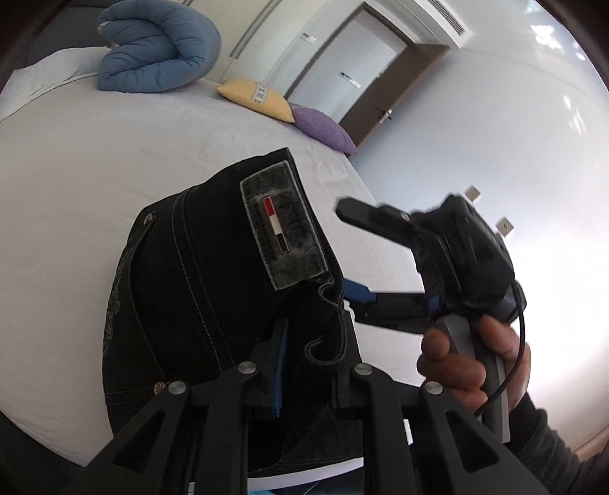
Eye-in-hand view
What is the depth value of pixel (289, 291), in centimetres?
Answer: Somewhere near 11.6 centimetres.
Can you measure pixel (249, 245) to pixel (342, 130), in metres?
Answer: It comes to 1.350 metres.
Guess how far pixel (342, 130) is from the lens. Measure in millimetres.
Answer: It's about 1213 millimetres away.
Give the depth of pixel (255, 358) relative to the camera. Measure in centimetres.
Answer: Somewhere near 8.7 centimetres.
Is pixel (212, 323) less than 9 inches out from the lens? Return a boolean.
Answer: True
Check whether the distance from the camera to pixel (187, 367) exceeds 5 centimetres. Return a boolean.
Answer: True
